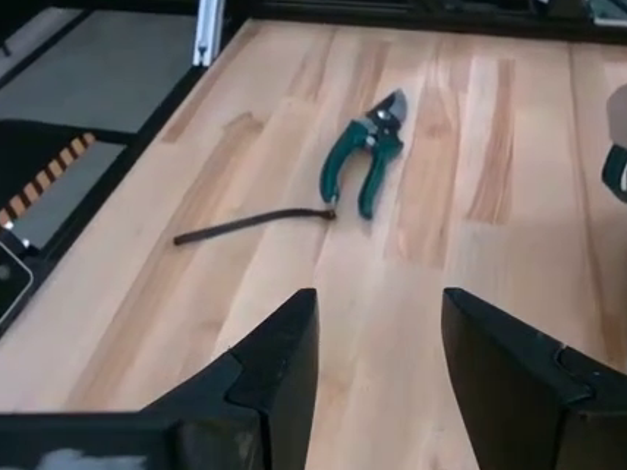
TCP approach distance the green-handled pruners at (x=384, y=141):
30.6 centimetres
depth of the dark strap at (x=249, y=220):
36.5 centimetres
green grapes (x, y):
no green grapes in this image
